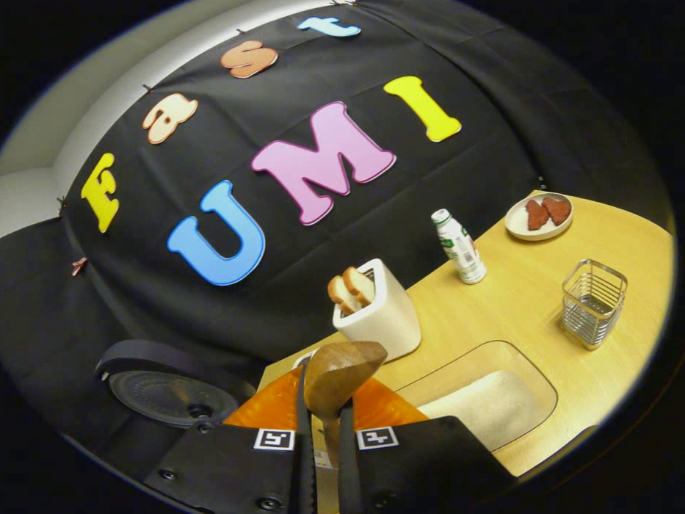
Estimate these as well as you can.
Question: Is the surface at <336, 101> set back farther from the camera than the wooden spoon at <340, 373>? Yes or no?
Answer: yes

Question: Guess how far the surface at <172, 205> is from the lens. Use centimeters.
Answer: around 62.7 cm

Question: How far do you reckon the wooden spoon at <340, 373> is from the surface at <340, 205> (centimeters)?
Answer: around 65.6 cm

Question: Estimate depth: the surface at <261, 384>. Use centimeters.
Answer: around 70.9 cm

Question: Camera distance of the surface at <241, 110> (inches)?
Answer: around 22.9 in

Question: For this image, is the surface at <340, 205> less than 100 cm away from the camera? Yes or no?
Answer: yes

